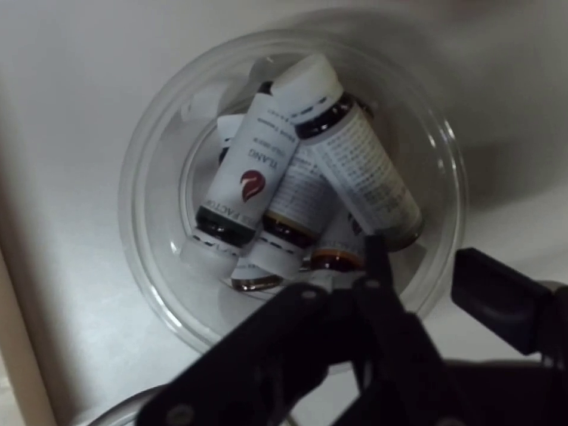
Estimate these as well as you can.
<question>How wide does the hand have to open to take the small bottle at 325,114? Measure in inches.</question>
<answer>0.9 in</answer>
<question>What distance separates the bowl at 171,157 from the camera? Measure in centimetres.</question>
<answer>20.4 cm</answer>
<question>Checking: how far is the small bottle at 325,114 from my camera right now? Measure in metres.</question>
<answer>0.151 m</answer>
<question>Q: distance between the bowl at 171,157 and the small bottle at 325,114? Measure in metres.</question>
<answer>0.091 m</answer>
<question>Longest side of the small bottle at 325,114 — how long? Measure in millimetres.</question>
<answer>79 mm</answer>
